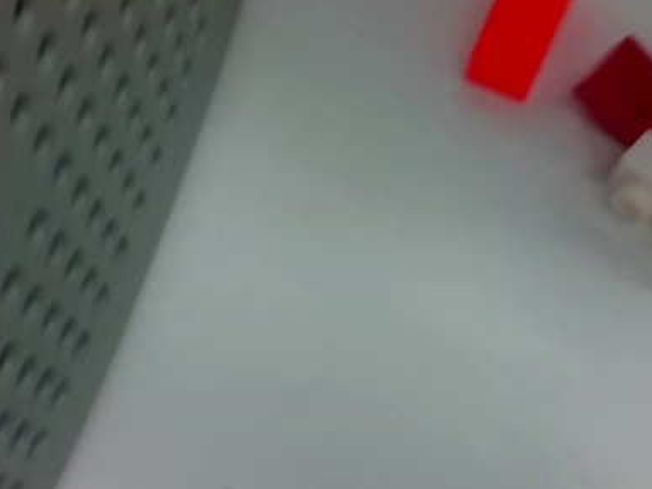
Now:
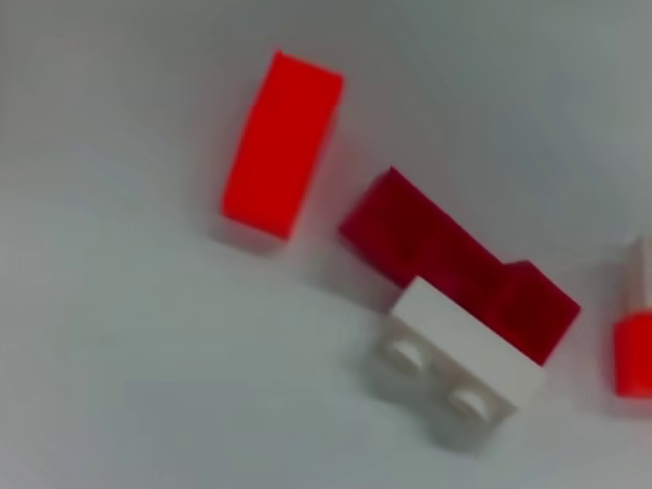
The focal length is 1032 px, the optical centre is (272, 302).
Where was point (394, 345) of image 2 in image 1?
[622, 193]
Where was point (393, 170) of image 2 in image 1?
[631, 37]
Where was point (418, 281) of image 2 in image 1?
[649, 133]
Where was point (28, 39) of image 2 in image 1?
out of view
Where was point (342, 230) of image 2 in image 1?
[576, 91]
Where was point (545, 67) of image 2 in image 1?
out of view
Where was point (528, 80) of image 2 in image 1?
out of view
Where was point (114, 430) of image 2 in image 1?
[363, 257]
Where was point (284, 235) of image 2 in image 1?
[521, 97]
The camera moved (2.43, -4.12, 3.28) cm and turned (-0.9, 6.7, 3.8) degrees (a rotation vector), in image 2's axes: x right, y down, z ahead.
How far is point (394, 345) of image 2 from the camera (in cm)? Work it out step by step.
Same point in image 1: (622, 193)
Lens distortion: small
Without the rotation = (622, 193) rotated by (0.9, -6.7, -3.8) degrees = (484, 162)
Disparity in y = 162 - 345 = -183 px
Pixels from centre = 162 - 302 = -140 px
Depth = (focal length * move down - pixels from centre * move ahead) / disparity = (1032 * (-4.12) - (-140) * 3.28) / (-183) = (-4251.84 - (-459.2)) / (-183) = -3792.64 / (-183) = 20.7 cm
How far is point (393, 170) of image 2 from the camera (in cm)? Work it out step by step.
Same point in image 1: (631, 37)
Lens distortion: small
Without the rotation = (631, 37) rotated by (0.9, -6.7, -3.8) degrees = (484, 10)
Disparity in y = 10 - 170 = -160 px
Pixels from centre = 10 - 302 = -292 px
Depth = (focal length * move down - pixels from centre * move ahead) / disparity = (1032 * (-4.12) - (-292) * 3.28) / (-160) = (-4251.84 - (-957.76)) / (-160) = -3294.08 / (-160) = 20.6 cm
